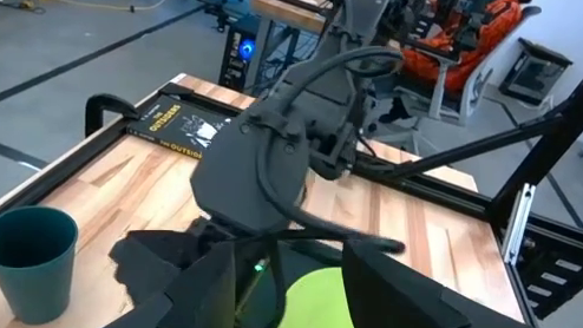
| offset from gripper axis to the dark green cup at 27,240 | 24.2 cm to the left, then 12.5 cm down |
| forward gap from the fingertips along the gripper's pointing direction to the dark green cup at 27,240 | 25.2 cm |
